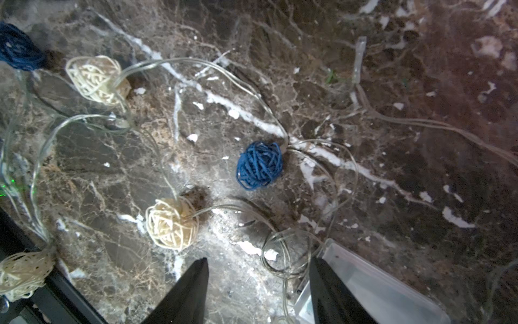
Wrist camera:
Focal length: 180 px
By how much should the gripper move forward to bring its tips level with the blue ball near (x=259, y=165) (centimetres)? Estimated 3.6cm.
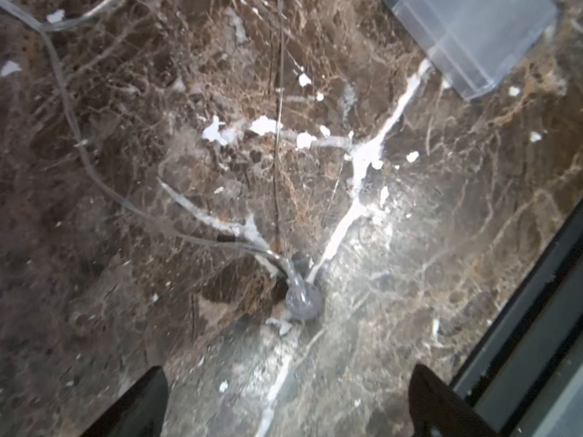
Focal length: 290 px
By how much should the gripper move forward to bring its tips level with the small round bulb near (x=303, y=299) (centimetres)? Estimated 5.0cm.
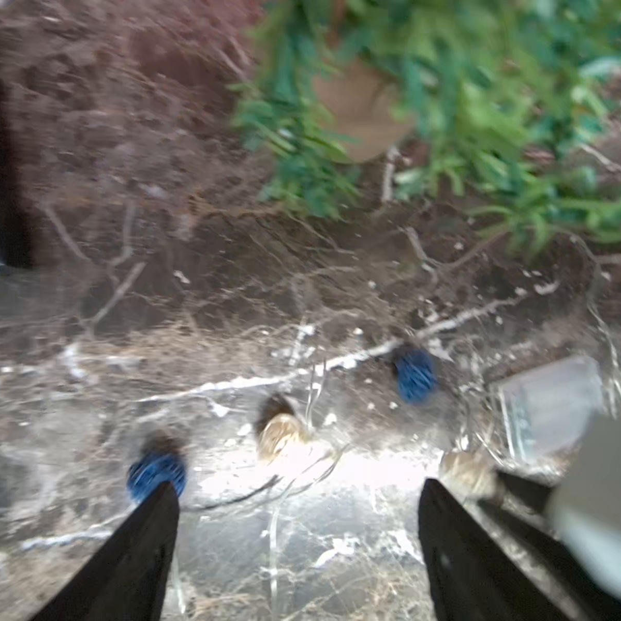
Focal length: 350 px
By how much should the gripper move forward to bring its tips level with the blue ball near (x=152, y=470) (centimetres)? Estimated 7.5cm.
